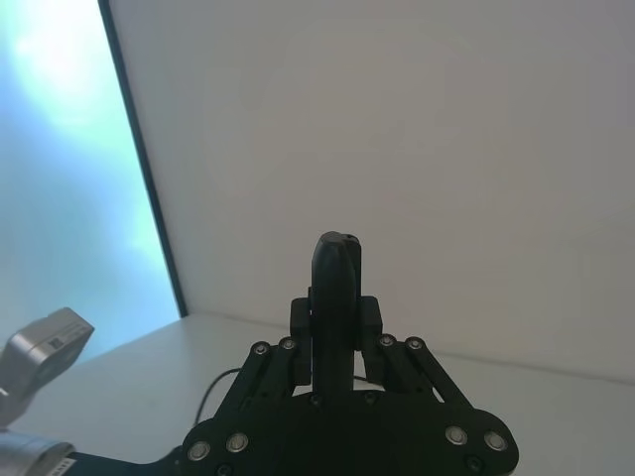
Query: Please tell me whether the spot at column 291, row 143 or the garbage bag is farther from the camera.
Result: No garbage bag visible
